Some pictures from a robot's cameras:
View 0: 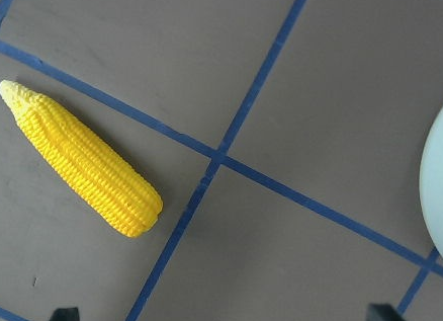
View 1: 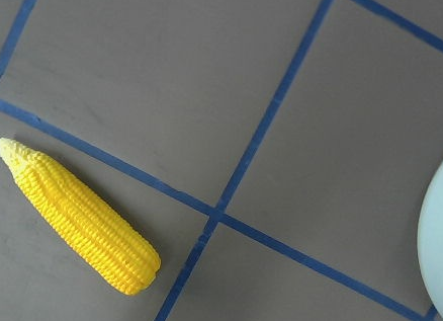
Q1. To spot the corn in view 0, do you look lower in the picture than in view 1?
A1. no

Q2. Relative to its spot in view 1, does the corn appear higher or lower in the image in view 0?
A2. higher

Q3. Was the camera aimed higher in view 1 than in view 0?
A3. yes

